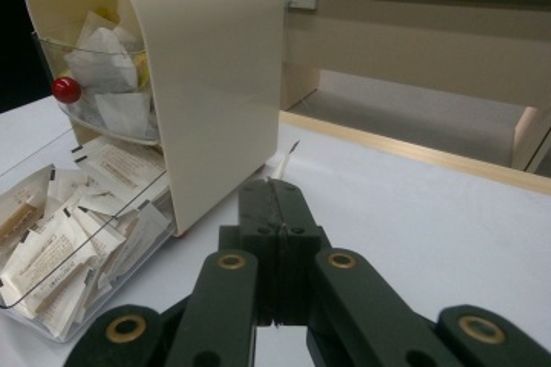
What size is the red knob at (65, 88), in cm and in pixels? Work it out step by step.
True size: about 1.6 cm
Endpoints: (65, 77), (65, 103)
Size in the image = 103 - 77 = 26 px
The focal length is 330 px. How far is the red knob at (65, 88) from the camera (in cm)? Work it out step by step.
Depth = focal length * true size / size in the image = 330 * 1.6 / 26 = 20.3 cm
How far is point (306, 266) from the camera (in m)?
0.080
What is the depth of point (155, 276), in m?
0.262
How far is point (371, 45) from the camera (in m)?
1.403
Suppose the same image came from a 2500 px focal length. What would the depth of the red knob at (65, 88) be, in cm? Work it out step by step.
Depth = focal length * true size / size in the image = 2500 * 1.6 / 26 = 153.8 cm
